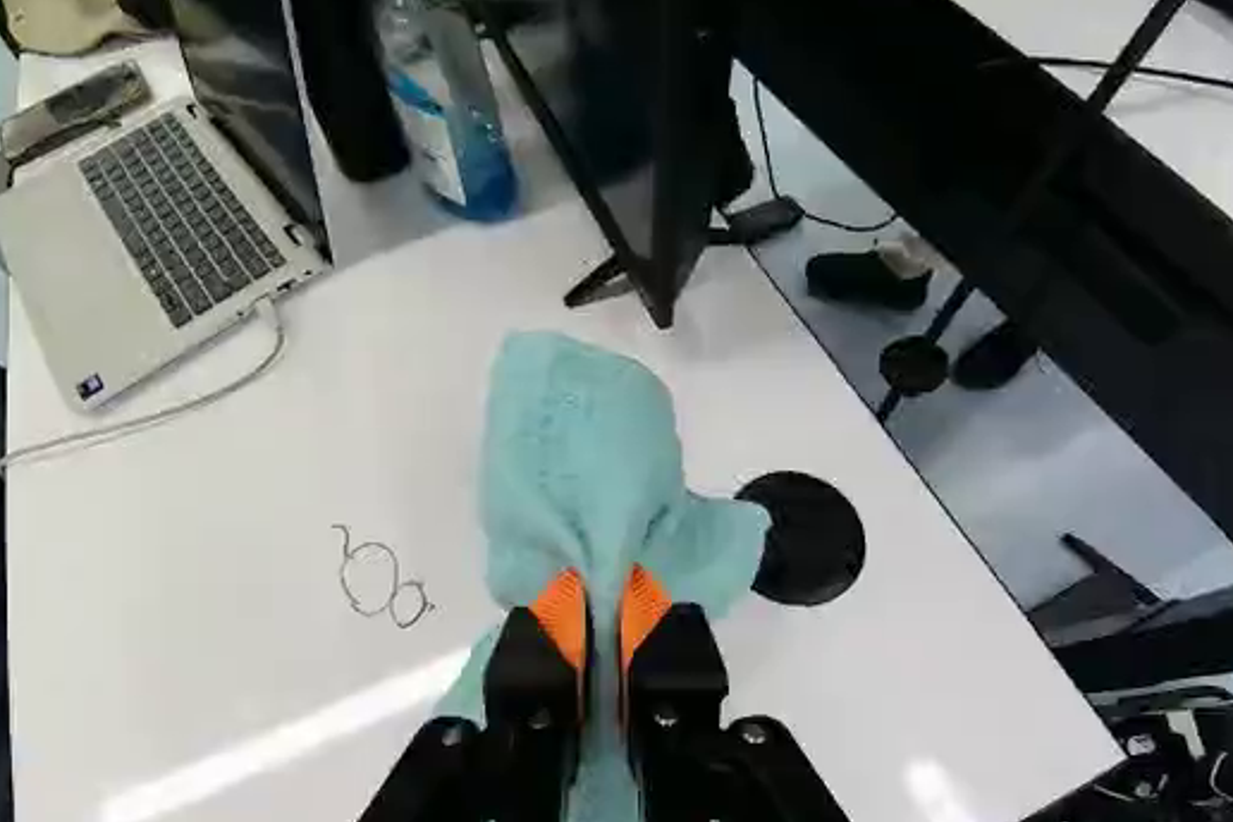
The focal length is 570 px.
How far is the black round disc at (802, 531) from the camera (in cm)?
37.3
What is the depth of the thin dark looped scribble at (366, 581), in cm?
35.1
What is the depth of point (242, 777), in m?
0.326
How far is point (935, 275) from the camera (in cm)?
139.6
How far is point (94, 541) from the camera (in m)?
0.391
